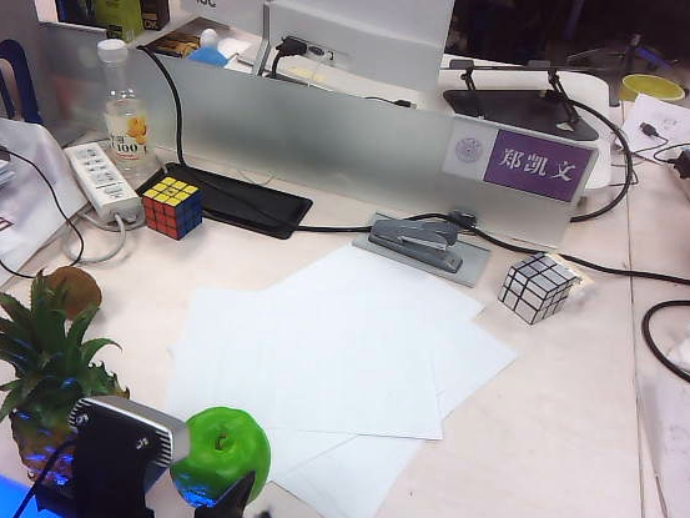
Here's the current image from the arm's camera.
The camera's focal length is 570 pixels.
1. In this image, is the silver cube narrower than 20 centimeters? Answer yes or no.
Yes.
2. Which of these is closer to the viewer: the apple or the paper sheets?
The apple.
3. From the camera, how far is the pineapple? Measure in cm.
41.2 centimeters.
4. Along the viewing direction, how far away is the silver cube? Measure in cm.
69.9 centimeters.
5. Could you estimate how far the grey stapler is from the camera? Measure in cm.
79.6 centimeters.
